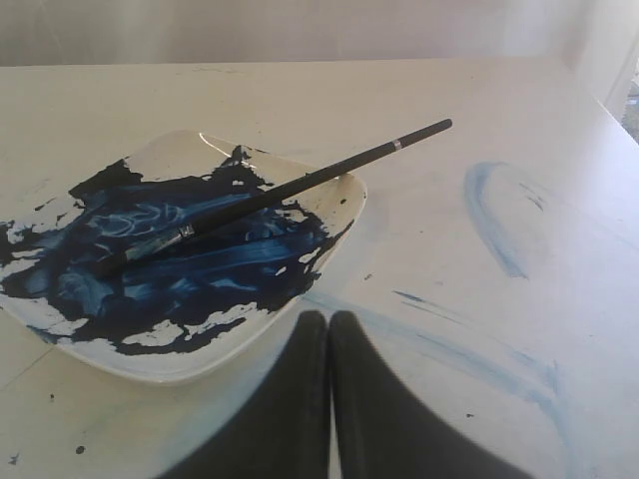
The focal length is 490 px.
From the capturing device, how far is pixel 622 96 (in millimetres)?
740

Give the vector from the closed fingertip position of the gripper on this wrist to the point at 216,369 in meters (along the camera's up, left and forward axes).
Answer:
(-0.055, 0.062, 0.172)

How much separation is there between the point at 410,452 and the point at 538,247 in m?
0.34

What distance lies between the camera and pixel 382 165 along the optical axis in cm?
47.0

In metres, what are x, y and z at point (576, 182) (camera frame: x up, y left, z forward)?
(0.032, -0.226, 0.435)

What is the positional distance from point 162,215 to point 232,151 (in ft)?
0.32

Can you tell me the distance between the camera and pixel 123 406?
27.5cm

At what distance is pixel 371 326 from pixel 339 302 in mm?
29

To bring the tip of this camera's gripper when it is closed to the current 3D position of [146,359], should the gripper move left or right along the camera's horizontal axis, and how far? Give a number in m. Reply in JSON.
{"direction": "left", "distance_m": 0.102}

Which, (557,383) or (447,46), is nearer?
(557,383)

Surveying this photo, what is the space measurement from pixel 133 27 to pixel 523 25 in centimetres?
58.7

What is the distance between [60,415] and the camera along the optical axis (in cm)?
27.2

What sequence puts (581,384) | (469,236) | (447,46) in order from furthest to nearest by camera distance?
(447,46), (469,236), (581,384)

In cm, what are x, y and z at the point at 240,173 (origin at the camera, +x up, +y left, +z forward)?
(4.3, 7.3, 45.7)

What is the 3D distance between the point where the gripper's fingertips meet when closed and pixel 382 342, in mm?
191

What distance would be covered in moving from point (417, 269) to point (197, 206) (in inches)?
7.64

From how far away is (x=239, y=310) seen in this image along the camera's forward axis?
32.0 cm

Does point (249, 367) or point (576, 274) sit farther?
point (576, 274)

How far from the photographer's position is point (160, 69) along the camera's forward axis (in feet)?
2.30

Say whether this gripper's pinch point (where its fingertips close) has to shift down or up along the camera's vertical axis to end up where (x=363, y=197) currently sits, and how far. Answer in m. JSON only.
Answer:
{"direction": "up", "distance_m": 0.051}

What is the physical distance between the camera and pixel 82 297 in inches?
13.23

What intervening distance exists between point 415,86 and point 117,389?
489 millimetres

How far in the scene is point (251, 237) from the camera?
38.6 cm

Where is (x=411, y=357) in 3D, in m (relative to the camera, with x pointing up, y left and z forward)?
(-0.082, -0.055, 0.293)

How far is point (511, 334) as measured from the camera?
304 millimetres

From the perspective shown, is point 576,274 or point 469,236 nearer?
point 576,274

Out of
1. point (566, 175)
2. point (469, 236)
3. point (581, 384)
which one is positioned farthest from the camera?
point (566, 175)
